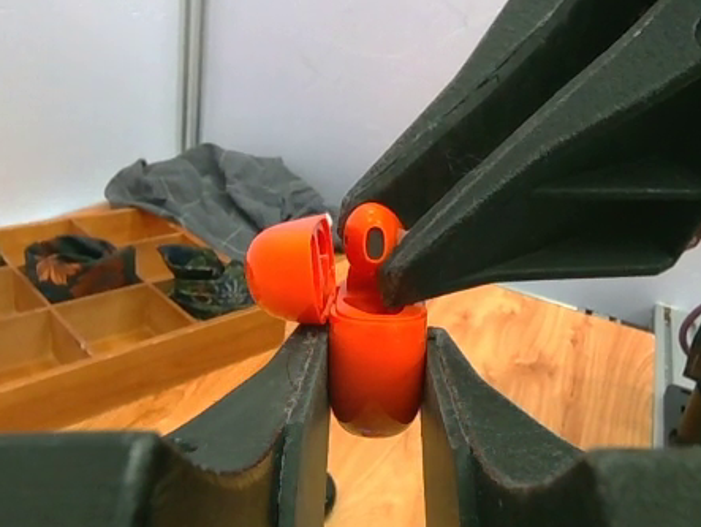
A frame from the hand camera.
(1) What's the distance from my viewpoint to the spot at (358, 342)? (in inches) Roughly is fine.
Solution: 5
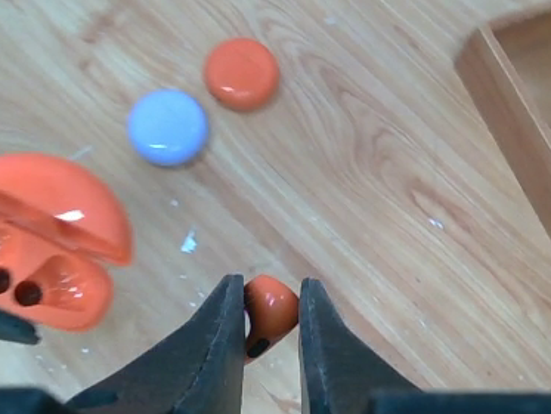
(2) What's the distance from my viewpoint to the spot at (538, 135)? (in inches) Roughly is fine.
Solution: 14
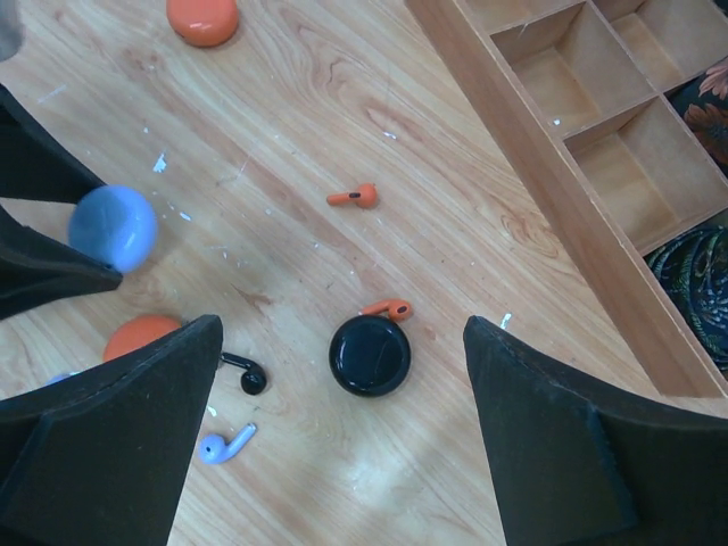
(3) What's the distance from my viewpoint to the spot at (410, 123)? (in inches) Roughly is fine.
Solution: 13
